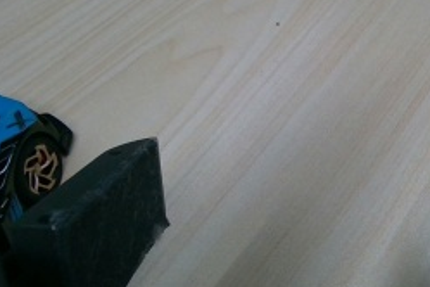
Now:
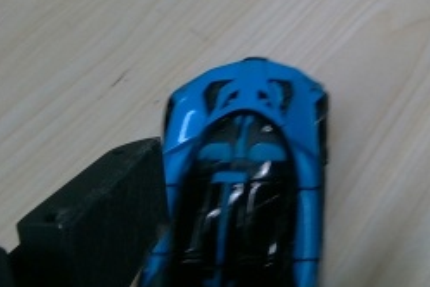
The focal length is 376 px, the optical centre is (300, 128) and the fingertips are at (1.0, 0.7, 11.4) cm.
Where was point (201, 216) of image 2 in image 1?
out of view
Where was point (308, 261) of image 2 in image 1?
out of view
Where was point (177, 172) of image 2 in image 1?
out of view
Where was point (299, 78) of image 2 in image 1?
[12, 112]
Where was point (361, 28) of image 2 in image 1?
[139, 58]
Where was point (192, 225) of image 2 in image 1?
out of view
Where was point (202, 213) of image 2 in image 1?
out of view
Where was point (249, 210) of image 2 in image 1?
out of view
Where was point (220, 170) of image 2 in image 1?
out of view
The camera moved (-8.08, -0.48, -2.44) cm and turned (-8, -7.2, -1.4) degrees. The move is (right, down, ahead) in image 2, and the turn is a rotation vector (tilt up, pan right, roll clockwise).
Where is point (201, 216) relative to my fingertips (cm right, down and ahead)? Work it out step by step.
Match in image 1: out of view, so can't triangulate
Depth: about 12.5 cm
Right of the camera = (x - centre x) * depth / focal length = (201 - 300) * 12.5 / 376 = -3.3 cm
Down from the camera = (y - centre y) * depth / focal length = (216 - 128) * 12.5 / 376 = 2.9 cm
From the fingertips = (right, down, depth) - fingertips = (-3.3, 2.9, 12.5) - (1.0, 0.7, 11.4) = (-4.3, 2.2, 1.1) cm
Between the fingers? no
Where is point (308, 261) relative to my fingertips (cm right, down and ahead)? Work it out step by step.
Match in image 1: out of view, so can't triangulate
Depth: about 12.5 cm
Right of the camera = (x - centre x) * depth / focal length = (308 - 300) * 12.5 / 376 = 0.3 cm
Down from the camera = (y - centre y) * depth / focal length = (261 - 128) * 12.5 / 376 = 4.4 cm
From the fingertips = (right, down, depth) - fingertips = (0.3, 4.4, 12.5) - (1.0, 0.7, 11.4) = (-0.7, 3.7, 1.1) cm
Between the fingers? no
